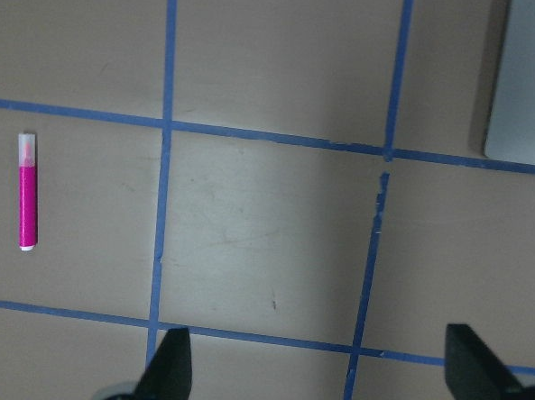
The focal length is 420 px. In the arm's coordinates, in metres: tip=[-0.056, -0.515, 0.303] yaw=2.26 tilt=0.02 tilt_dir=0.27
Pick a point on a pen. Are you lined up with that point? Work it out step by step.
Pen: at (26, 140)
Going straight down, the gripper lands at: (298, 200)
Offset right in the picture ≈ -0.292 m
Offset up in the picture ≈ 0.072 m
Picture right, in the arm's axes = (cos(yaw), sin(yaw)) = (cos(2.26), sin(2.26)) = (-0.636, 0.772)
Picture up, in the arm's axes = (-sin(yaw), cos(yaw)) = (-0.772, -0.636)
Move = offset right × picture right + offset up × picture up = -0.292 × (-0.636, 0.772) + 0.072 × (-0.772, -0.636) = (0.130, -0.271) m
New position = tip + move = (-0.056, -0.515) + (0.130, -0.271) = (0.074, -0.786) m
Length of the move = √(0.130² + (-0.271)²) = 0.301 m
Lined up (within 0.02 m)? 0.301 ≥ 0.02, so no
